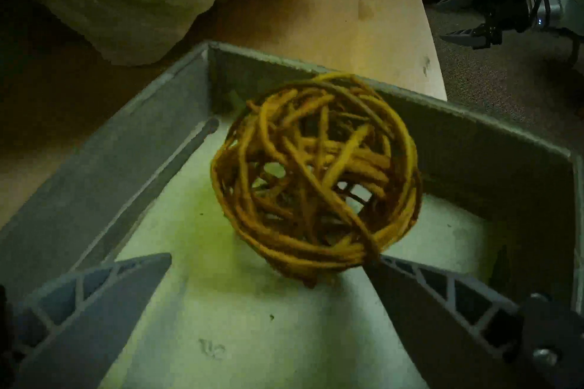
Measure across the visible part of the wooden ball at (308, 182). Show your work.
Actual span ≈ 6.7 cm
Edge pixels: (227, 219), (410, 136)
Span in the image = sqrt((410 - 227)^2 + (219 - 136)^2) = 201 px
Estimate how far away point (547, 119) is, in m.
1.154
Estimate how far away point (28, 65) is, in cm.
29.4
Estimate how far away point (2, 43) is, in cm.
26.4
